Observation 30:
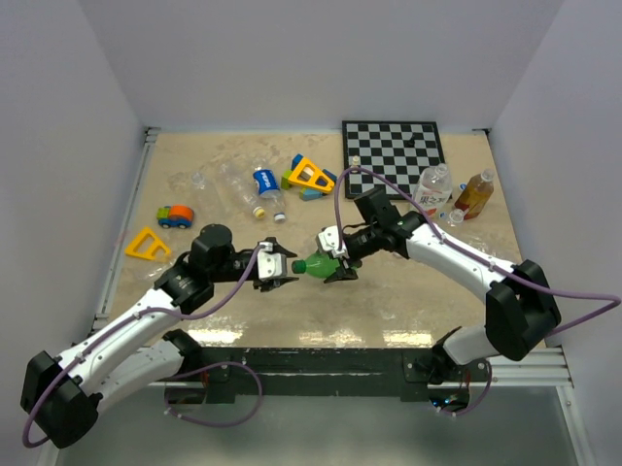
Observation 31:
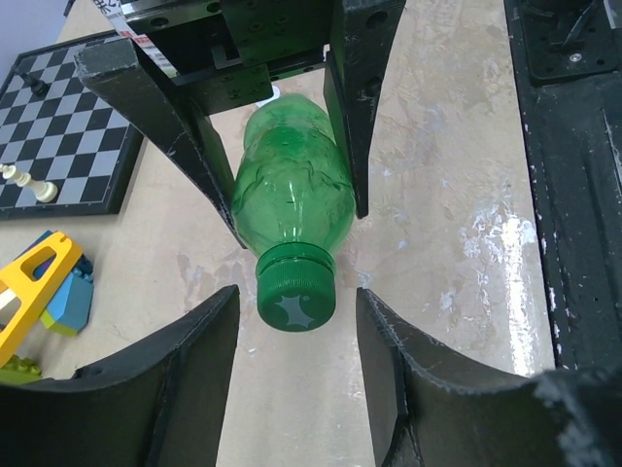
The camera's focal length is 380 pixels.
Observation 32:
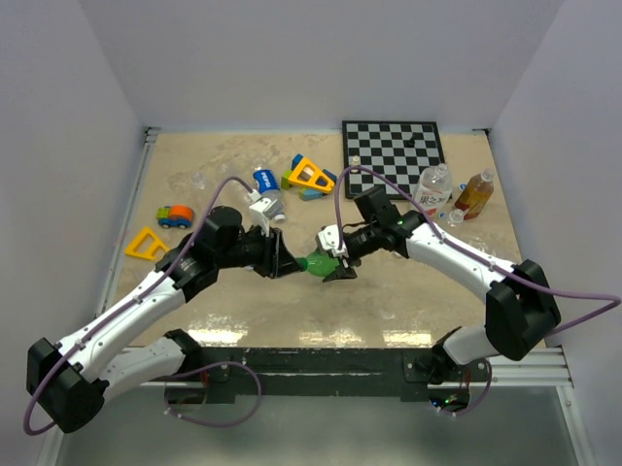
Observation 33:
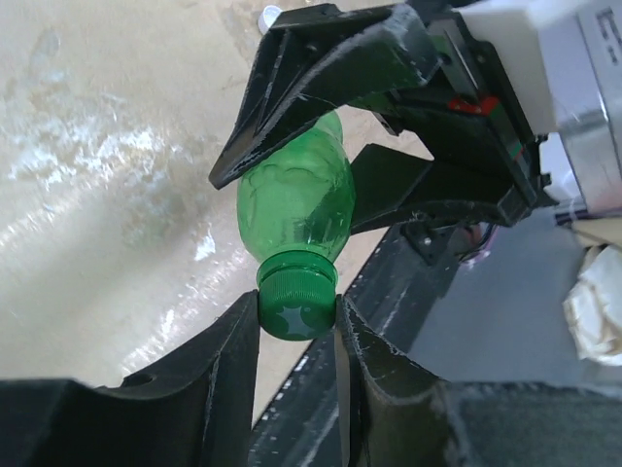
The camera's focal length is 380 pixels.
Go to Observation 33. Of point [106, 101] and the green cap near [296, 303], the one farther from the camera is point [106, 101].
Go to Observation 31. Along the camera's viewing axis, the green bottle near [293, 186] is 16.1 cm out.
